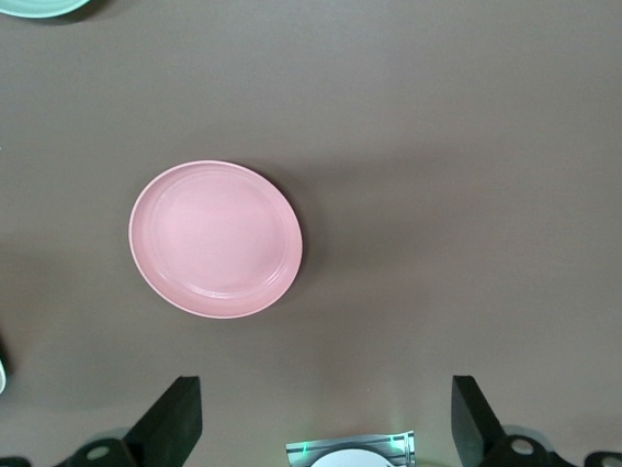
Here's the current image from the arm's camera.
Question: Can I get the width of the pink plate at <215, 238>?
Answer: About 19.7 cm

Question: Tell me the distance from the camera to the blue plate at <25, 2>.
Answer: About 41.1 cm

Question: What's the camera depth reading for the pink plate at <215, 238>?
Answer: About 51.3 cm

